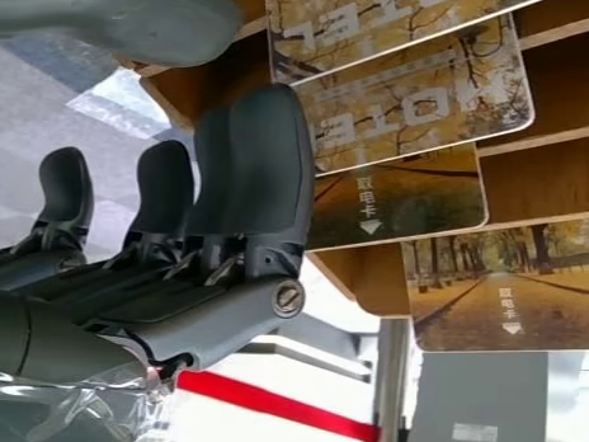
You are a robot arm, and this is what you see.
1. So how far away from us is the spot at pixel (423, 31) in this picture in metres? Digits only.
0.125
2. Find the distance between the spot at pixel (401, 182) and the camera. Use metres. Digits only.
0.168
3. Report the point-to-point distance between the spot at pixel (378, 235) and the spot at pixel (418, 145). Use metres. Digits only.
0.034
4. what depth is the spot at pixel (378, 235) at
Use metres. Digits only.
0.170
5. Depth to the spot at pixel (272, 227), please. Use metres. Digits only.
0.126
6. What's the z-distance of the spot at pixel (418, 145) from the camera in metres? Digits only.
0.145
